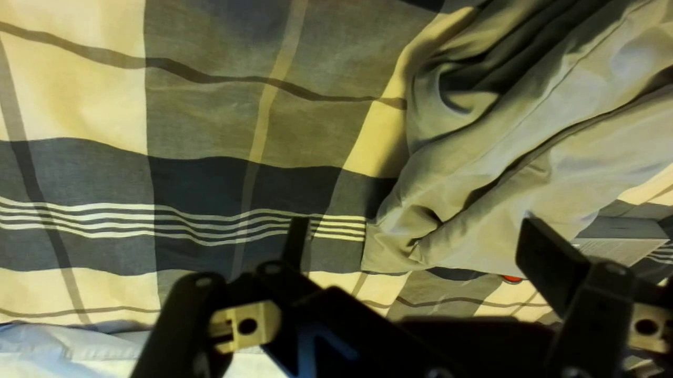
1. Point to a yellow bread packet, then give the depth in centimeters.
This image doesn't seem to have a yellow bread packet in it.
